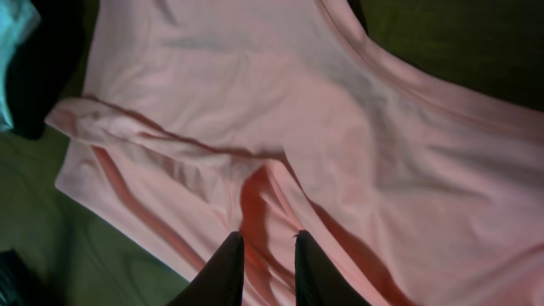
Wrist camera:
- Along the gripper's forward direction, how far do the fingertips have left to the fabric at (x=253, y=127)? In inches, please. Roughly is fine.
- Approximately 7 inches
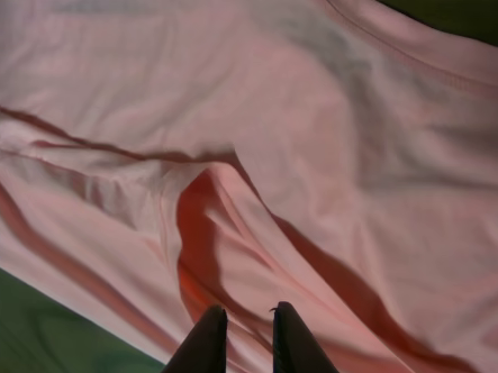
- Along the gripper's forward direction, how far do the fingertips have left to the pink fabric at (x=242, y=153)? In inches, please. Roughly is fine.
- Approximately 6 inches
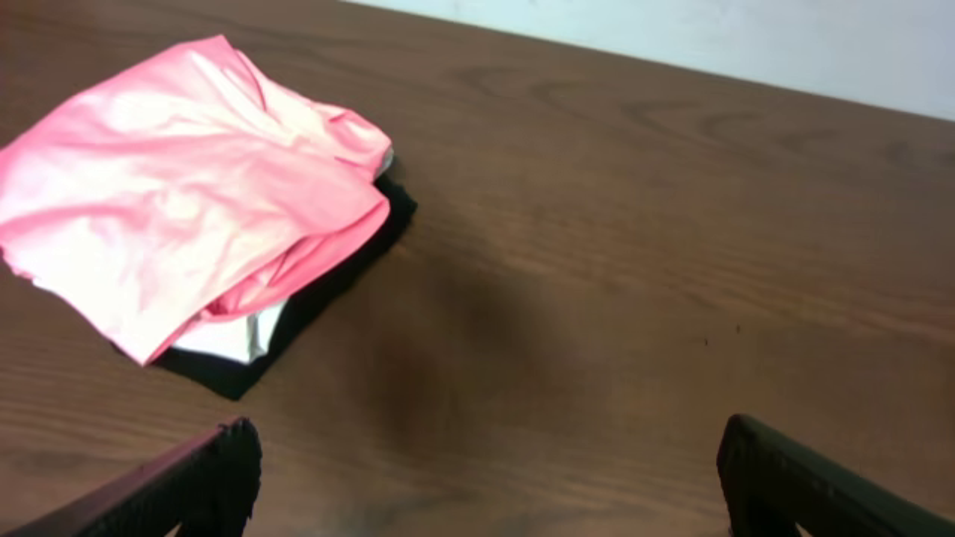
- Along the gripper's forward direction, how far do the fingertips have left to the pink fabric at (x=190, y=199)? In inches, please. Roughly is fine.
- Approximately 8 inches
